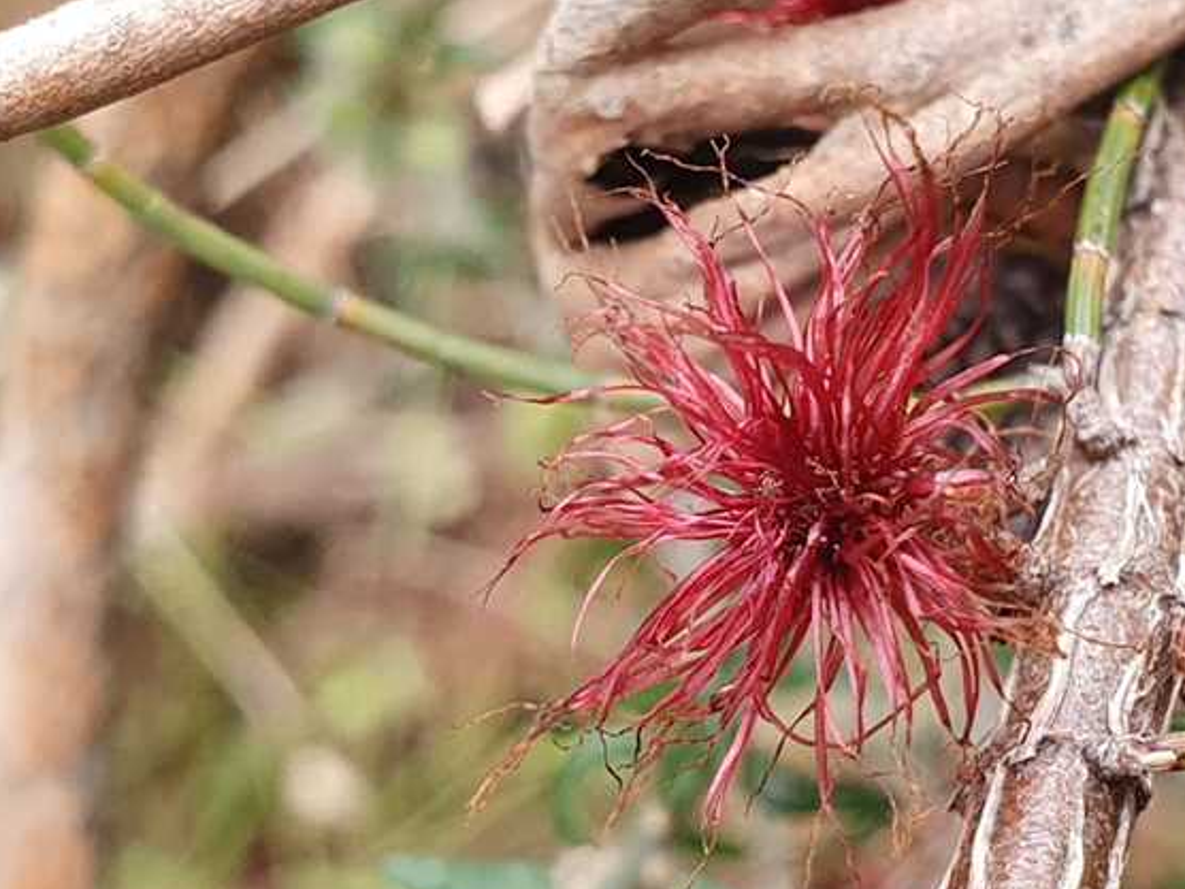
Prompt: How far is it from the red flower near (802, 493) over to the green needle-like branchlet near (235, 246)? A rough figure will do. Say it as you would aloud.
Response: Four centimetres.

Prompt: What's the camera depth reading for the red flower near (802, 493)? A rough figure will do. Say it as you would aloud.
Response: Thirteen centimetres.

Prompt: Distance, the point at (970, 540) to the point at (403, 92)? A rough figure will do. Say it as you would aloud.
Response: Nine centimetres.

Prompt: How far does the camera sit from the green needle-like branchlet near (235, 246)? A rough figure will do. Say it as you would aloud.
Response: Fourteen centimetres.

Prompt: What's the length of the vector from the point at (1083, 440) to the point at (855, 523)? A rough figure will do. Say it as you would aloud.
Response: One centimetre.

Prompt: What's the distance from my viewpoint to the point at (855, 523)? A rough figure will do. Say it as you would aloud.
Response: Thirteen centimetres.

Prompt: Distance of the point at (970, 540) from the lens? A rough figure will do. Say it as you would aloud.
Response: Twelve centimetres.

